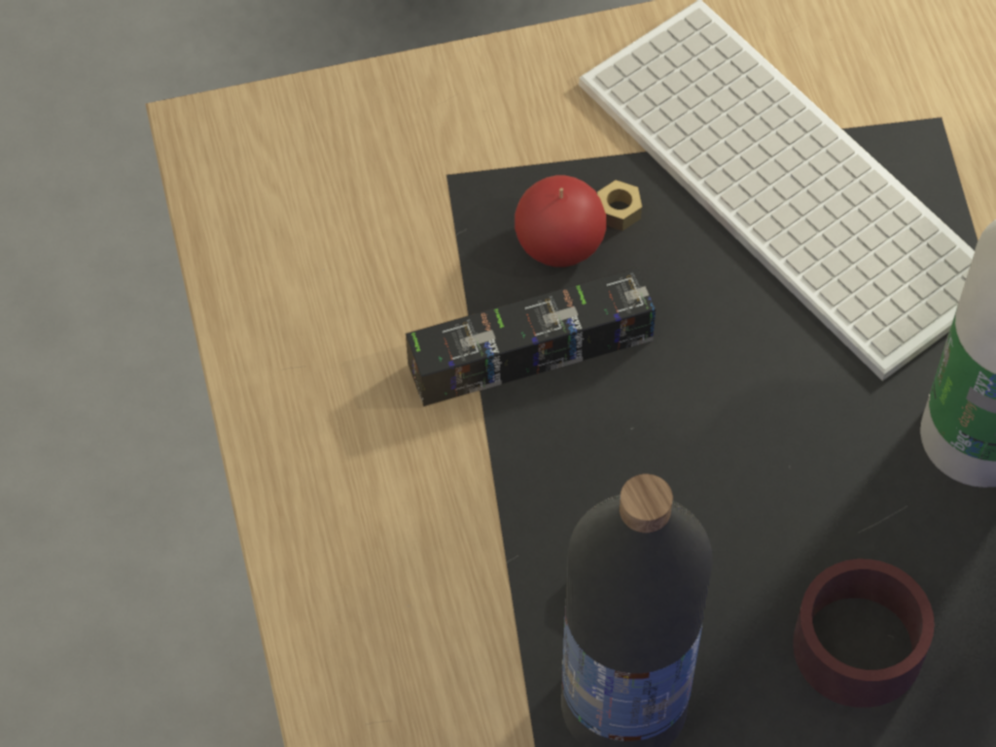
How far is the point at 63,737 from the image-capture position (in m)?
2.286

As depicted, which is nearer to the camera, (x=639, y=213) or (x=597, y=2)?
(x=639, y=213)

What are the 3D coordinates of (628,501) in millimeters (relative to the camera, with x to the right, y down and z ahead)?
(76, 74, 1319)

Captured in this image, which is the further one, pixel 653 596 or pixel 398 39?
pixel 398 39

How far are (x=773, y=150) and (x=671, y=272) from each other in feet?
0.442

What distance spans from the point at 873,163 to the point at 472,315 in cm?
35.5

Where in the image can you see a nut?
[623, 195]

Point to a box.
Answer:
[530,337]

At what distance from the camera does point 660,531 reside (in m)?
1.331

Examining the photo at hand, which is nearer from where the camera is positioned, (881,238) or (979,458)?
(979,458)

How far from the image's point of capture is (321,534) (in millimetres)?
1656

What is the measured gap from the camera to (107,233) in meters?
2.594

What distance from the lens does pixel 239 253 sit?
1.781 m

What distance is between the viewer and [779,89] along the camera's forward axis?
183.6 centimetres

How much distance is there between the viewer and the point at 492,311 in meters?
1.697

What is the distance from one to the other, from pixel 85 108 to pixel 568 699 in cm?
137.2

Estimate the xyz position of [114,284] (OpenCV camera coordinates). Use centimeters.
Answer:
(-43.0, -10.0, 255.9)

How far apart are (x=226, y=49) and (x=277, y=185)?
95.6 centimetres

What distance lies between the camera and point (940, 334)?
5.667 feet
